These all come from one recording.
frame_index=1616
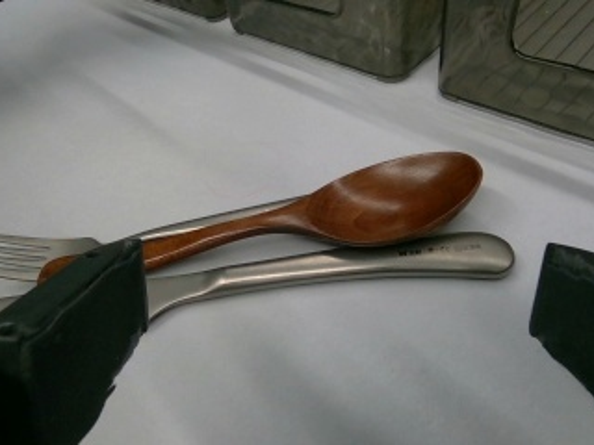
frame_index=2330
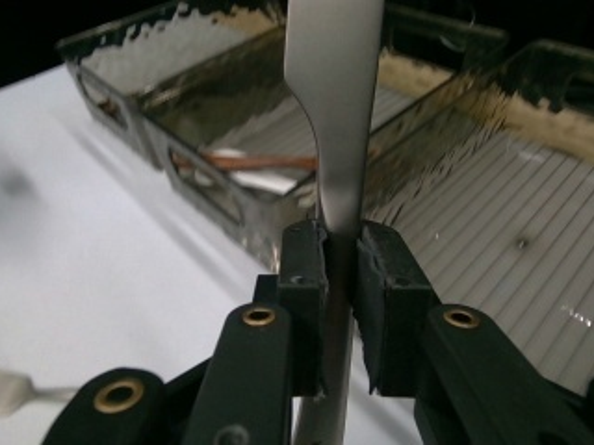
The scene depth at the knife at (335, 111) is 0.08 m.
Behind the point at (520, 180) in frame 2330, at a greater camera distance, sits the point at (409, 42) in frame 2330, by 0.08 m.
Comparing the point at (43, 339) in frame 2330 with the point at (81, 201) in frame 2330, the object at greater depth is the point at (81, 201) in frame 2330.
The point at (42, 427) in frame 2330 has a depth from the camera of 0.22 m.
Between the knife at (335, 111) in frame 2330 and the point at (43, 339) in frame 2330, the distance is 0.26 m.
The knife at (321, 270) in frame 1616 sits 0.15 m from the camera.
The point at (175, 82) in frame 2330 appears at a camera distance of 0.32 m.
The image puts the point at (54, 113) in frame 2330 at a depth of 0.45 m.
